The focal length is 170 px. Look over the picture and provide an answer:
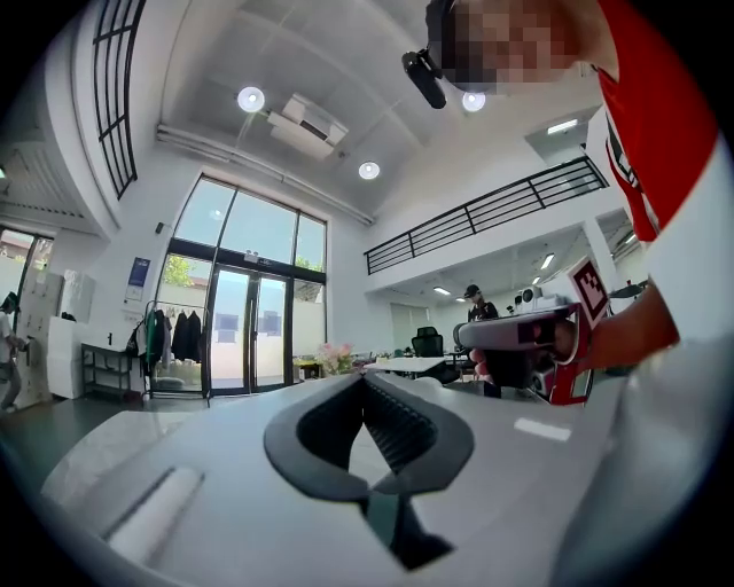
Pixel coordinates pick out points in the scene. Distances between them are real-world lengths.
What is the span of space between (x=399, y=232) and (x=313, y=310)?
3.217 meters

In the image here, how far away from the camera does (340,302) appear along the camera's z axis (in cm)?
447.6

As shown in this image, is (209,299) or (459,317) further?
(459,317)

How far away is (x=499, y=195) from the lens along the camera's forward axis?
3072 mm

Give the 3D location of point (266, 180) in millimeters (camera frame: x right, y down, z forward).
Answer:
(-2429, -2745, 3518)

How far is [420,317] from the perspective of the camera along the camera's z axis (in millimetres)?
7479

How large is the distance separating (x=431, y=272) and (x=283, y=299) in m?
3.546

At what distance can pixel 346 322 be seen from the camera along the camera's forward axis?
449.4cm

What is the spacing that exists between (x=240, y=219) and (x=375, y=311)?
443.9 centimetres

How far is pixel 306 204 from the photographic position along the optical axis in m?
4.320

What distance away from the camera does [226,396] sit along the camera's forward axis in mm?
2370

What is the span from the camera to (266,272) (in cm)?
349.4

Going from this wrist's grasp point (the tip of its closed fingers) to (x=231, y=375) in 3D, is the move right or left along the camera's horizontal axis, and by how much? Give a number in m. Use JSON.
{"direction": "left", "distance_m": 2.501}

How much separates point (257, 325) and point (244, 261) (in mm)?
1342

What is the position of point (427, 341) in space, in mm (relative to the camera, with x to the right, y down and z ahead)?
(1011, 813, 2653)

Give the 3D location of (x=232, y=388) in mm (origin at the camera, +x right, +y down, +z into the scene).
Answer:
(-2462, 1809, 2497)

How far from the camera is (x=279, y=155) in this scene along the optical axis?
3.629 m

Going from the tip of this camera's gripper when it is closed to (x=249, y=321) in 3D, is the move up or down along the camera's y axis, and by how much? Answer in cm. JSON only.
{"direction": "down", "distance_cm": 56.0}

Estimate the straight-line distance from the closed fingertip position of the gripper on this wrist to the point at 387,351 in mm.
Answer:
5634

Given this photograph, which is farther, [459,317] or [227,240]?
[459,317]

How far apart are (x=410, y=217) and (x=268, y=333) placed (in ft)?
15.310

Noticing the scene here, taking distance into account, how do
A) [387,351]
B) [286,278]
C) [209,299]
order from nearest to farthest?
[209,299] < [286,278] < [387,351]

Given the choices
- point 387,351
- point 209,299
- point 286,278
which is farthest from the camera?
point 387,351

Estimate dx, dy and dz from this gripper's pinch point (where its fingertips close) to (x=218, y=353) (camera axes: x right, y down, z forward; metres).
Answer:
(-2.677, 1.093, 2.389)

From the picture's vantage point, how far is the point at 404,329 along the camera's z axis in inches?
251.26

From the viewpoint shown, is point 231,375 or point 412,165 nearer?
point 231,375

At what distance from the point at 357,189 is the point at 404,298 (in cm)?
445.6
